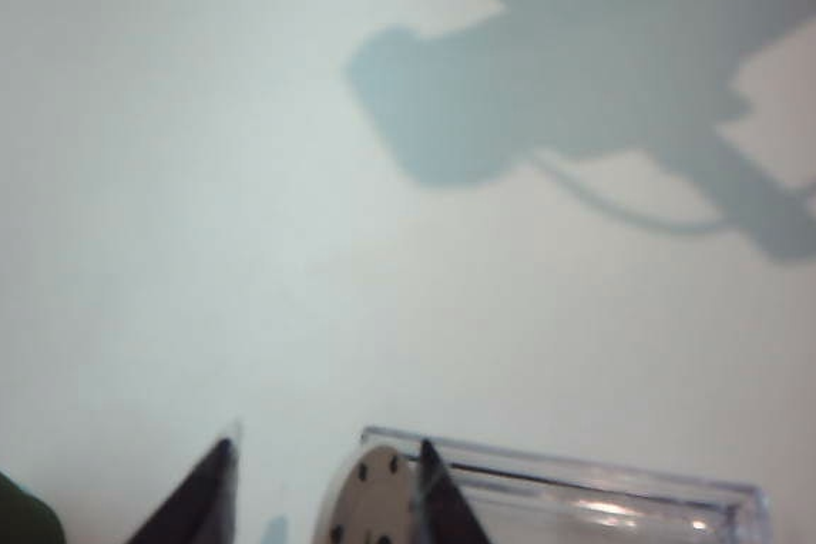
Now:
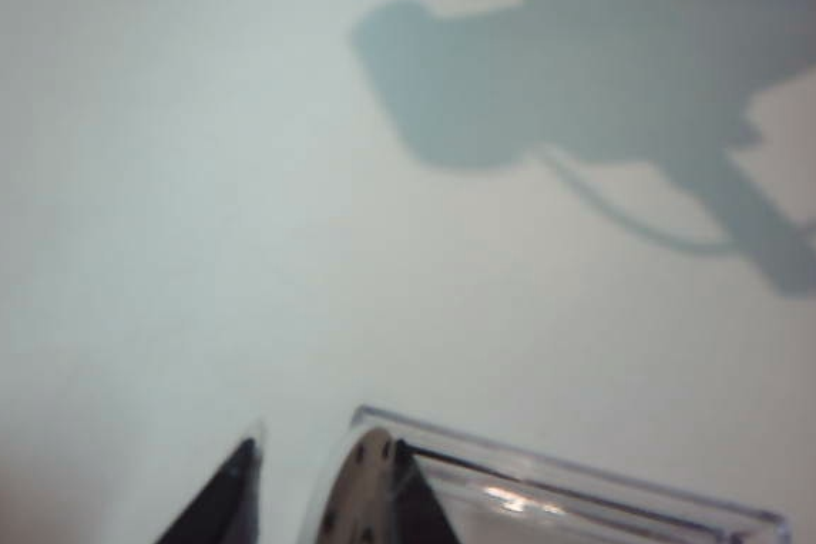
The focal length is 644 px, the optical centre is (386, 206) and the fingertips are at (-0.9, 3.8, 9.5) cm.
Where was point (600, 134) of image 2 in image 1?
[589, 129]
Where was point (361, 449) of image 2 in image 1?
[364, 467]
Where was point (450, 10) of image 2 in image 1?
[438, 29]
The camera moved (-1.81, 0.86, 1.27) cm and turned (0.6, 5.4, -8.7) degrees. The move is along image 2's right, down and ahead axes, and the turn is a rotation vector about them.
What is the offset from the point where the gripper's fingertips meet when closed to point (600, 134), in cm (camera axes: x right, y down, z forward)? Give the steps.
Same point in image 1: (589, 129)
Lens distortion: small
Without the rotation = (589, 129) rotated by (-0.6, -5.4, 8.7) degrees = (533, 164)
Shift in x = 533 - 600 = -67 px
Pixels from centre = 533 - 386 = 147 px
Depth = (focal length × move right - pixels from centre × move ahead) / shift = (644 × (-1.81) - 147 × 1.27) / (-67) = (-1165.64 - 186.69) / (-67) = -1352.33 / (-67) = 20.2 cm
Right of the camera = (x - centre x) × depth / focal length = (600 - 386) × 20.2 / 644 = 6.7 cm
Down from the camera = (y - centre y) × depth / focal length = (134 - 206) × 20.2 / 644 = -2.3 cm
Offset = (right, down, depth) - fingertips = (6.7, -2.3, 20.2) - (-0.9, 3.8, 9.5) = (7.6, -6.1, 10.7) cm
If I closed now, would that point be between the fingertips? no
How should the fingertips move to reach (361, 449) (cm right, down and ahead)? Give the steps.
Same point in image 1: (364, 467)
Lens distortion: small
Without the rotation = (364, 467) rotated by (-0.6, -5.4, 8.7) degrees = (262, 467)
Shift in x = 262 - 361 = -99 px
Pixels from centre = 262 - 386 = -124 px
Depth = (focal length × move right - pixels from centre × move ahead) / shift = (644 × (-1.81) - (-124) × 1.27) / (-99) = (-1165.64 - (-157.48)) / (-99) = -1008.16 / (-99) = 10.2 cm
Right of the camera = (x - centre x) × depth / focal length = (361 - 386) × 10.2 / 644 = -0.4 cm
Down from the camera = (y - centre y) × depth / focal length = (449 - 206) × 10.2 / 644 = 3.8 cm
Offset = (right, down, depth) - fingertips = (-0.4, 3.8, 10.2) - (-0.9, 3.8, 9.5) = (0.5, 0.0, 0.7) cm
If I closed now, would that point be between the fingertips? maybe
